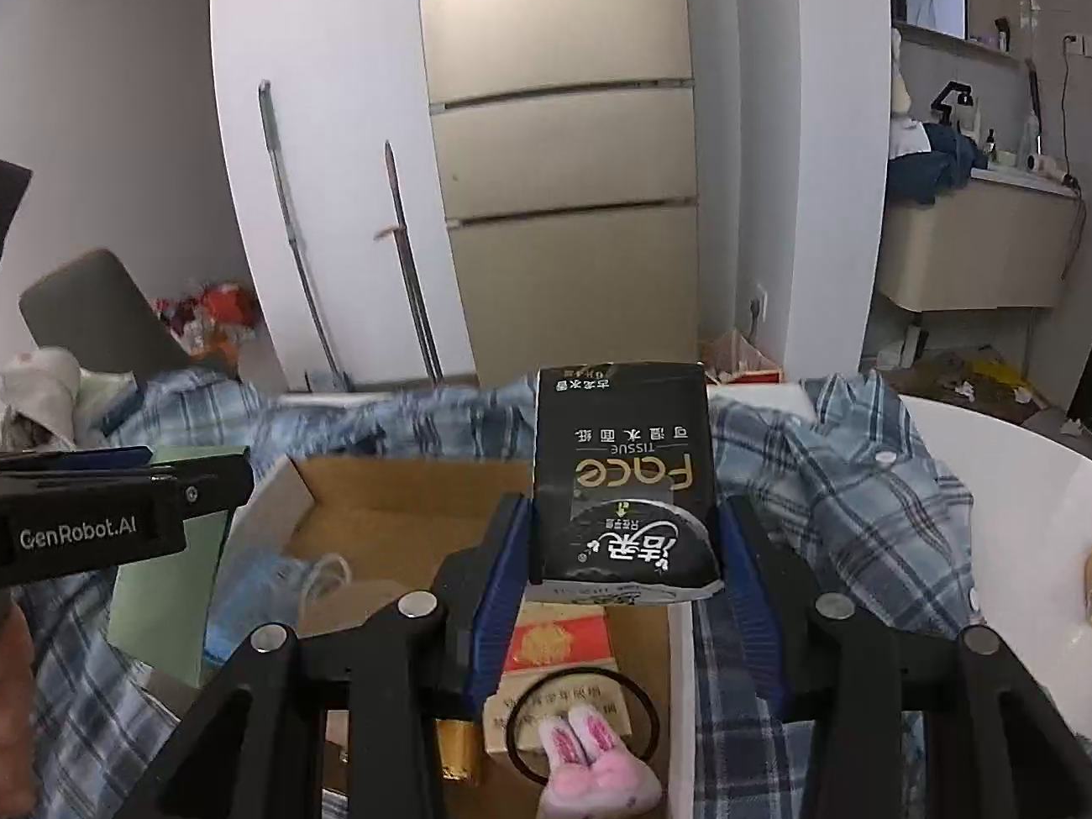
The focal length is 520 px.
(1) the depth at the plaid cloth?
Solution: 20.5 cm
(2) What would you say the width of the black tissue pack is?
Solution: 4.4 cm
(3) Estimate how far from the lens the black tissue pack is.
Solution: 12.4 cm
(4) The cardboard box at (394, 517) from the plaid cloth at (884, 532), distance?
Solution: 26.7 cm
